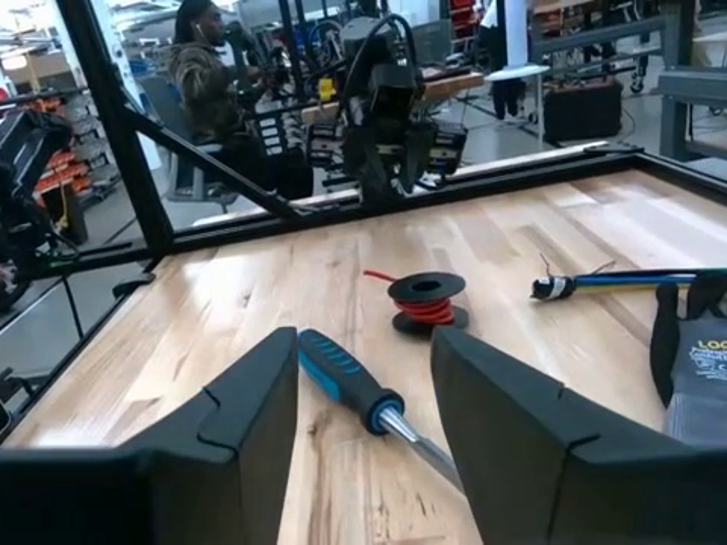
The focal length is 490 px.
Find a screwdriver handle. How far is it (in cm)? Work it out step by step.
Location: (336, 371)
Endpoints: (331, 397), (360, 362)
Size in the image = sqrt((360 - 331)^2 + (397 - 362)^2) = 45 px
True size: about 3.3 cm
Distance = focal length * true size / size in the image = 490 * 3.3 / 45 = 35.9 cm
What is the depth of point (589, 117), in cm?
364.0
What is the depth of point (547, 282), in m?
0.425
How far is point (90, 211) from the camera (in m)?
4.860
